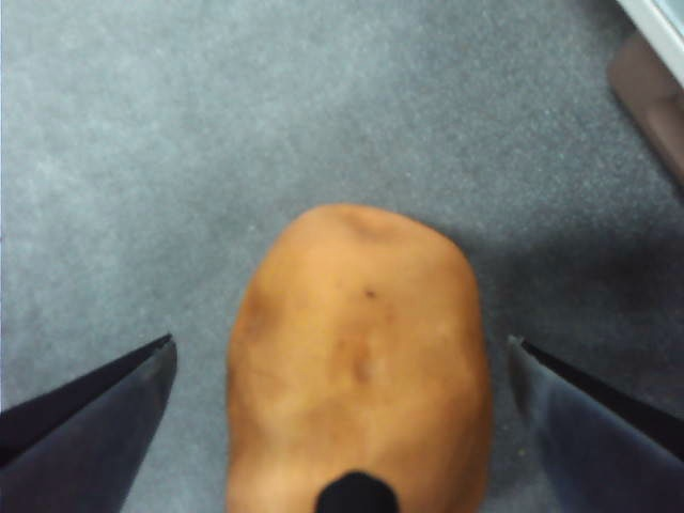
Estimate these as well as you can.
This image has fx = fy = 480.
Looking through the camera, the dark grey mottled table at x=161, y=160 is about 168 millimeters away.
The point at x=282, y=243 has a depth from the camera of 112 millimeters.
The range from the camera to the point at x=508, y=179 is 150 millimeters.
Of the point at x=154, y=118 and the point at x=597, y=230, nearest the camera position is the point at x=597, y=230.
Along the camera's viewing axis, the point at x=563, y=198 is 147 millimeters out.
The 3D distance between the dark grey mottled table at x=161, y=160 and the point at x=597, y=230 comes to 143 millimeters.
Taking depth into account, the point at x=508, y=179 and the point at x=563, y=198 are 17 millimeters apart.
